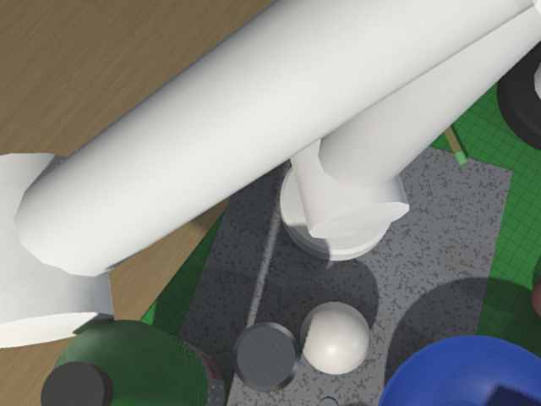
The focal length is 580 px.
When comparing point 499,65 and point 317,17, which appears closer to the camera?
point 317,17

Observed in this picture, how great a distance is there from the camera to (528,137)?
625mm

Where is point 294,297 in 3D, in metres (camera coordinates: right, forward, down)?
(0.025, 0.594, 0.097)

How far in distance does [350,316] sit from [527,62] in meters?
0.347

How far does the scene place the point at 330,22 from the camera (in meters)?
0.247

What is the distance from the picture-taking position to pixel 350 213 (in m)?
0.472

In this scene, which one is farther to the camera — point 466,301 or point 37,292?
point 466,301

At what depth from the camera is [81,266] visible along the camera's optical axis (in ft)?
1.060

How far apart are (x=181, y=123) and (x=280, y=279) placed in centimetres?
34.7

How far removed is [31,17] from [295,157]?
1.614 meters

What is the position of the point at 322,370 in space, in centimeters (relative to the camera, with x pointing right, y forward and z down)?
(4.8, 53.2, 15.4)

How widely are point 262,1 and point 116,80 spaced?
51.8 cm

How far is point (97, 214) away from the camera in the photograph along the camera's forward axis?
303 mm

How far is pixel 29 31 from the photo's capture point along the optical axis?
1.801m

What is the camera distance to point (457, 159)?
629 mm

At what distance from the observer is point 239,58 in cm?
26.6
